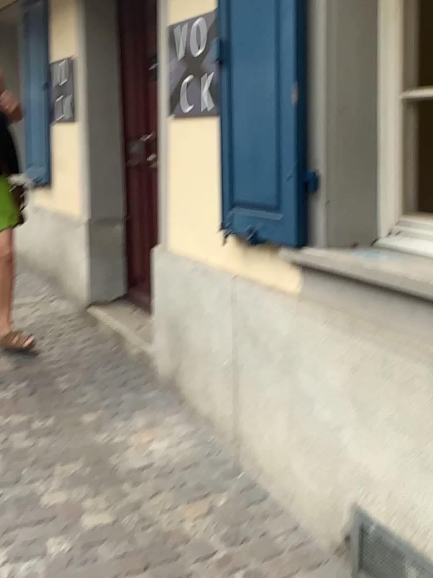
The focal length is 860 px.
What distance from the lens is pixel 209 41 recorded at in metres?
3.14

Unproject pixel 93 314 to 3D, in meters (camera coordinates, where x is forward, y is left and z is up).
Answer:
(5.03, 0.71, -0.14)

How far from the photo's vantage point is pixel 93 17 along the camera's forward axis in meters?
4.78

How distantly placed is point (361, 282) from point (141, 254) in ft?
8.16

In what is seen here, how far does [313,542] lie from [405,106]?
53.3 inches

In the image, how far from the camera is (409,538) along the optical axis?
7.22 ft

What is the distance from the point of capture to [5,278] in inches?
183

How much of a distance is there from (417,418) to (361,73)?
40.9 inches

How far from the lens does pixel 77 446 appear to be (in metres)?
3.40

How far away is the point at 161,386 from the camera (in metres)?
3.93

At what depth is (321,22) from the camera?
2424mm

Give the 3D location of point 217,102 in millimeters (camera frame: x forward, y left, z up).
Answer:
(3143, -2, 695)

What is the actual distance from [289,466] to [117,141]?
8.28ft

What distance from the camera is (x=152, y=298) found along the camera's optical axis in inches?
154

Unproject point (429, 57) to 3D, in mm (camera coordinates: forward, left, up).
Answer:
(2639, -674, 731)

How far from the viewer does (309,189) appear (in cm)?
253
